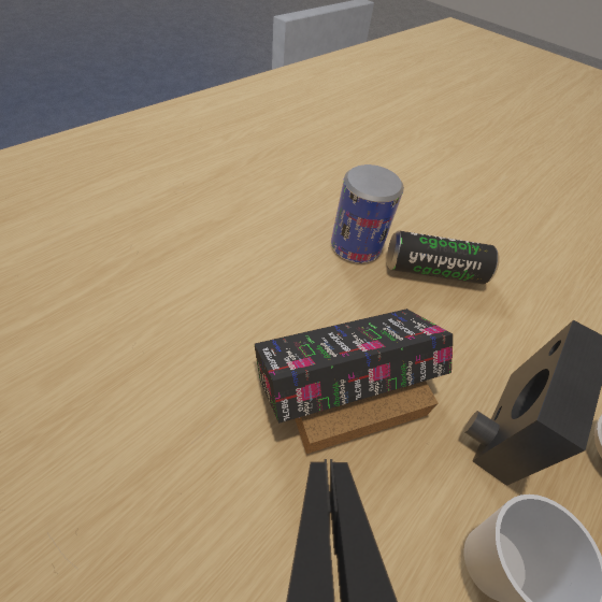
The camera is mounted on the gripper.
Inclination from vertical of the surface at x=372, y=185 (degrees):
90
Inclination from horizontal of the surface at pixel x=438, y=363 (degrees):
56
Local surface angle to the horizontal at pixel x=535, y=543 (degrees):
81
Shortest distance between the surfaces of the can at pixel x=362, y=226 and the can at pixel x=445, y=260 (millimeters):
6
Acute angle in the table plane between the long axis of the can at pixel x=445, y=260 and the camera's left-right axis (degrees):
7
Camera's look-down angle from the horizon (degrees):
51
